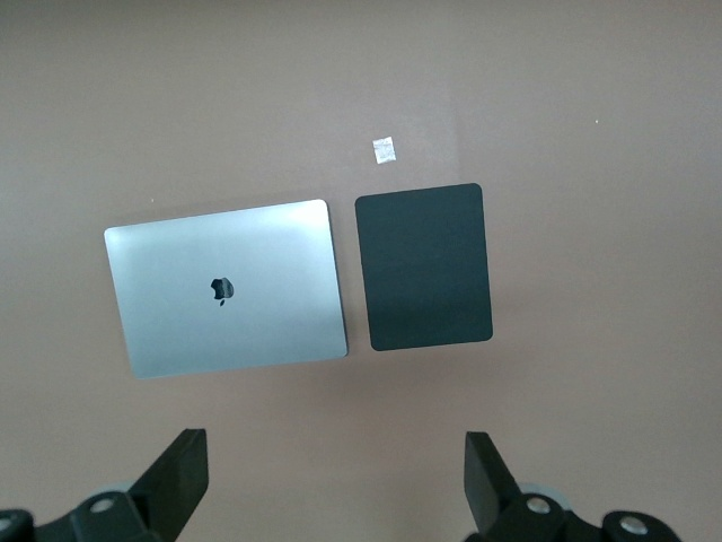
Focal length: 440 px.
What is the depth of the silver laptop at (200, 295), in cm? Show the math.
Physical size ≈ 30.5 cm
Endpoints: (119, 307), (336, 277)
Size in the image = √((336 − 119)² + (307 − 277)²) = 219 px
Distance from the camera = focal length × physical size ÷ size in the image = 440 × 30.5 ÷ 219 = 61.3 cm
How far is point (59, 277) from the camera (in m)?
0.603
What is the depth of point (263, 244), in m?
0.570
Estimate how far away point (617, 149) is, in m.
0.538
